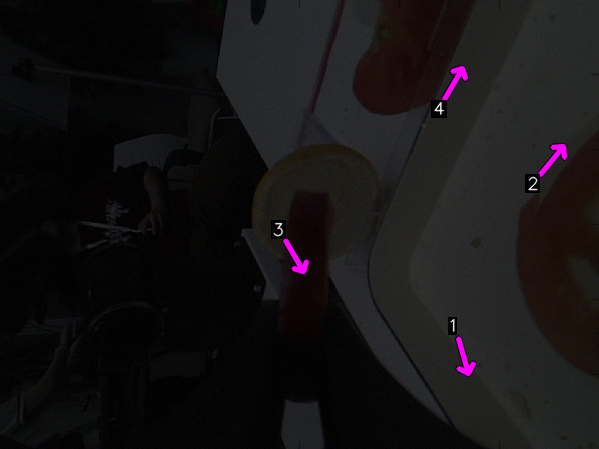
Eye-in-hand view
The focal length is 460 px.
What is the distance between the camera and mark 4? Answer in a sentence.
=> The camera is separated from mark 4 by 8.7 inches.
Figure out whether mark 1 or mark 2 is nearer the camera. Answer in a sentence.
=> Measured from the camera, the closer of mark 2 and mark 1 is mark 2.
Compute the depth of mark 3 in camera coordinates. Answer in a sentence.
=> The depth of mark 3 is 3.7 inches.
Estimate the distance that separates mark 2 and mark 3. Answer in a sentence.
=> The distance separating mark 2 and mark 3 is roughly 5.6 inches.
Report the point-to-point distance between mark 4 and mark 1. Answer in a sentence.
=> The real-world distance between mark 4 and mark 1 is approximately 6.0 inches.
